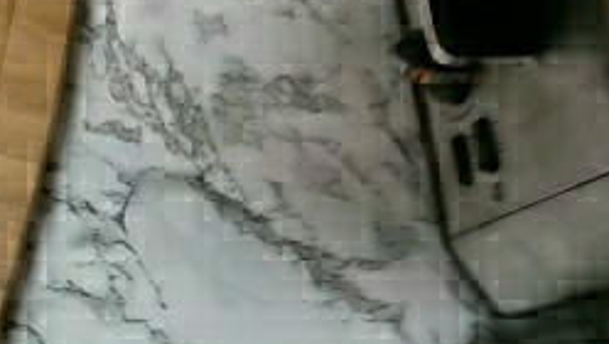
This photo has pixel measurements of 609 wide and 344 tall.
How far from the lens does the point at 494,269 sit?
0.738 ft

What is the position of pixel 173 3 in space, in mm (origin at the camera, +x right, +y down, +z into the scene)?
(-47, -60, 271)

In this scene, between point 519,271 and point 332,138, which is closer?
point 519,271

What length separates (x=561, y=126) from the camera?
0.597 feet

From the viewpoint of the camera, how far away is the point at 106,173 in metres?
0.250

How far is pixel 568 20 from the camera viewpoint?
0.576ft

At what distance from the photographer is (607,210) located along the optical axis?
0.173 metres

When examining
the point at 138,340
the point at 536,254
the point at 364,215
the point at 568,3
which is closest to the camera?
the point at 568,3

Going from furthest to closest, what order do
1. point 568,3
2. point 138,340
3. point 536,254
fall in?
1. point 138,340
2. point 536,254
3. point 568,3

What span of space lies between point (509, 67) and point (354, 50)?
0.301 feet

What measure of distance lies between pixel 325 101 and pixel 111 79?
74mm

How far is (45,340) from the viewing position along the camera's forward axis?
0.233 meters

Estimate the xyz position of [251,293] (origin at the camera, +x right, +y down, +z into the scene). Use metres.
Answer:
(-0.017, 0.039, 0.251)

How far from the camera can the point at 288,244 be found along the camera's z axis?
25.8 cm

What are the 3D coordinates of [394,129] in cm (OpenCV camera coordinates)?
(3.3, -1.6, 28.0)

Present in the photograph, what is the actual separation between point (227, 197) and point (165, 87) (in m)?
0.044

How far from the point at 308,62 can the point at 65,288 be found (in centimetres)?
11.2

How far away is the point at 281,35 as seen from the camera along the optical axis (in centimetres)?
27.8

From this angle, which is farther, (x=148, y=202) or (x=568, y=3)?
(x=148, y=202)

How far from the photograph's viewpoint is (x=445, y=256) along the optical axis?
0.271 meters

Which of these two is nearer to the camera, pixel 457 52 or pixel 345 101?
pixel 457 52

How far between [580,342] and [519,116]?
0.115m

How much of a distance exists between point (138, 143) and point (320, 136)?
2.46 inches
